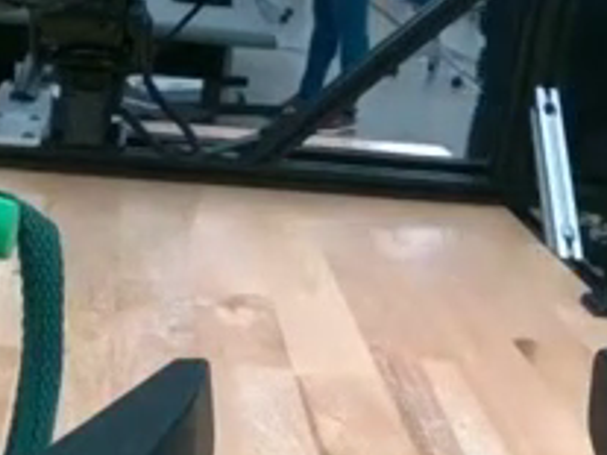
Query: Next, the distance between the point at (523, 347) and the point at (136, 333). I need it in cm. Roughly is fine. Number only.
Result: 23
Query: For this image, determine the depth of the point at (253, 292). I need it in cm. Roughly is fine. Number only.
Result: 59
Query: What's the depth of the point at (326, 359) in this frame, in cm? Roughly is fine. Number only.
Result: 52
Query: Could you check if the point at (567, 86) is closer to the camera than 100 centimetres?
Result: Yes.
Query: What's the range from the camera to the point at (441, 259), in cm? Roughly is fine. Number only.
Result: 69
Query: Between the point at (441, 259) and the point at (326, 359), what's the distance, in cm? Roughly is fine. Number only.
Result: 19
